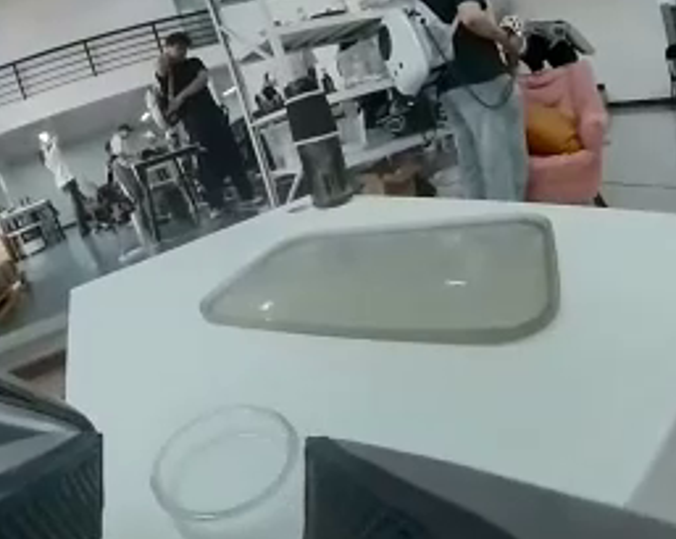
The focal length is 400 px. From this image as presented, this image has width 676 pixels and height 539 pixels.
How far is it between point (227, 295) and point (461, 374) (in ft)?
1.00

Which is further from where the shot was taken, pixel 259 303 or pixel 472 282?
pixel 259 303

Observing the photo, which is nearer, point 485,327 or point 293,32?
point 485,327

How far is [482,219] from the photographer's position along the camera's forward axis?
0.53 meters

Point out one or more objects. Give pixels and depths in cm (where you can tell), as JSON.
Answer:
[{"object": "cup", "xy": [227, 471]}, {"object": "dish", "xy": [390, 280], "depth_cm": 43.0}]

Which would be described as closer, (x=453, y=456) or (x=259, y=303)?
(x=453, y=456)

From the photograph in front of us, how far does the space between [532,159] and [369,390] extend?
2243 millimetres

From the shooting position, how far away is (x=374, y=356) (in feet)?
1.06

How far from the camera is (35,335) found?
75.55 inches

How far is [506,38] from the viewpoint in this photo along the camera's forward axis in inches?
66.99

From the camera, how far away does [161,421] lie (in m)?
0.28

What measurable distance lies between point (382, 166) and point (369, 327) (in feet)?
7.87

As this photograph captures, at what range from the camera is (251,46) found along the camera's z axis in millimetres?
2144

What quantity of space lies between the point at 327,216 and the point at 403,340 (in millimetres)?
454

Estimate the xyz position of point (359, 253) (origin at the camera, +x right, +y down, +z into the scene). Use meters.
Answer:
(0.027, -0.020, 0.524)

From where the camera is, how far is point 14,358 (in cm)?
167.1

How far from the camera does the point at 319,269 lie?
50.0 centimetres

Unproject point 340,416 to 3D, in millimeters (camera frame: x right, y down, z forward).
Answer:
(5, 98, 265)
